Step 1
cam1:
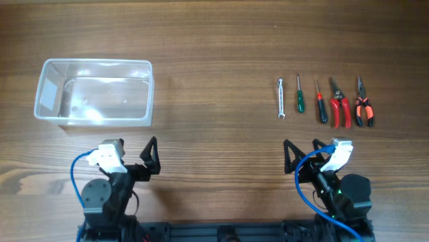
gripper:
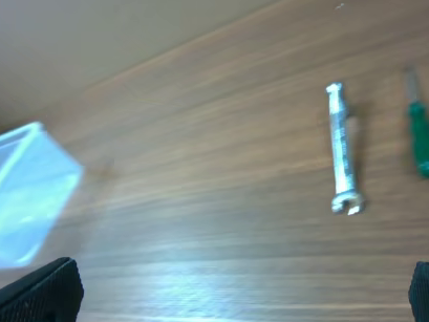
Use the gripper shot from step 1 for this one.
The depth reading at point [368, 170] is 10.5 in.
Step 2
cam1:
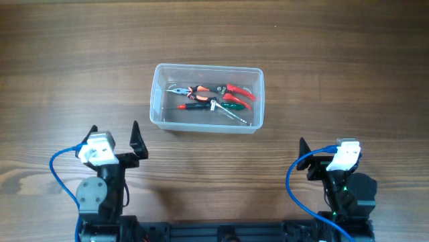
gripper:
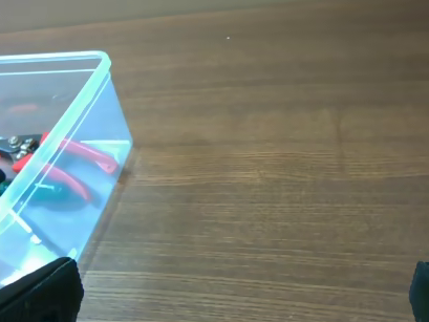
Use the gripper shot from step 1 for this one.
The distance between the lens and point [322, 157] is 11.9 in.
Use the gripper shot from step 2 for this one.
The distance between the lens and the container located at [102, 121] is 12.2 in.
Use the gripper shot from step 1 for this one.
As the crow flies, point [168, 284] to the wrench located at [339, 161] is 7.2 in.
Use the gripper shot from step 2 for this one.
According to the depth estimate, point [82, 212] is 11.5 in from the camera.
